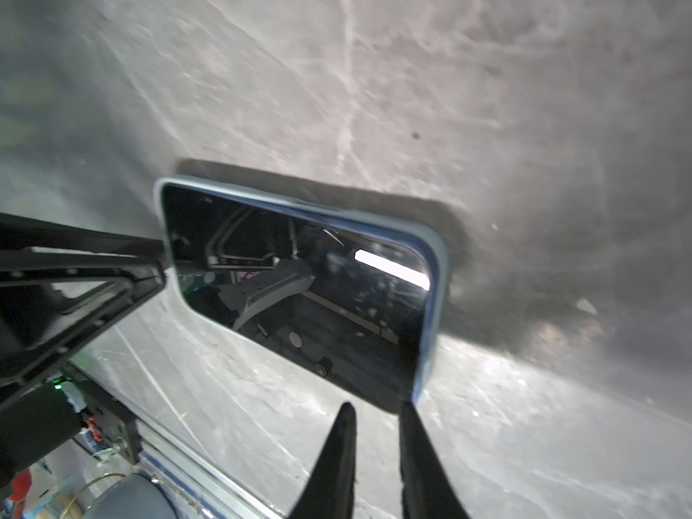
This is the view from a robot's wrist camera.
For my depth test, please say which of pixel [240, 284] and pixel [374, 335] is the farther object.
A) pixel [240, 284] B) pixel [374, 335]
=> A) pixel [240, 284]
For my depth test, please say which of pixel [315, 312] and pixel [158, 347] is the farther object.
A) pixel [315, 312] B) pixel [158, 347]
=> B) pixel [158, 347]
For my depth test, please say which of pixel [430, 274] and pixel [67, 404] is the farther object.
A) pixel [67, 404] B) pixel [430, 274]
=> A) pixel [67, 404]
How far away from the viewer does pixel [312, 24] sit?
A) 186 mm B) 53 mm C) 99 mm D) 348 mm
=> C) 99 mm
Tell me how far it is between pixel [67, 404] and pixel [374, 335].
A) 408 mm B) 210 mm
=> A) 408 mm
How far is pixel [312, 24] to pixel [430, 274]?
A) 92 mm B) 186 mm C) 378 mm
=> A) 92 mm
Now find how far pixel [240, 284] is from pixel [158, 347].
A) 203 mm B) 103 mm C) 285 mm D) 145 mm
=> D) 145 mm
